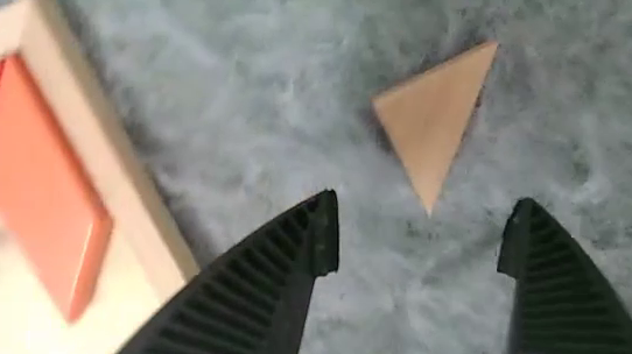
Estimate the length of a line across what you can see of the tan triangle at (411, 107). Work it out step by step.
True span ~ 2.4 cm
Opposite edges: (379, 95), (464, 128)
Apparent span = sqrt((464 - 379)**2 + (128 - 95)**2) = 91 px
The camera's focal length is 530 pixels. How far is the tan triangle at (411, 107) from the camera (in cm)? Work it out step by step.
Distance = focal length * true span / apparent span = 530 * 2.4 / 91 = 14.0 cm
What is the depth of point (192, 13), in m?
0.143
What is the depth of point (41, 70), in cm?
13.8
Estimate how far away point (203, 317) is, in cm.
8.7
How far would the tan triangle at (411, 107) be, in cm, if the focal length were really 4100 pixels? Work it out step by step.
Distance = focal length * true span / apparent span = 4100 * 2.4 / 91 = 108.1 cm
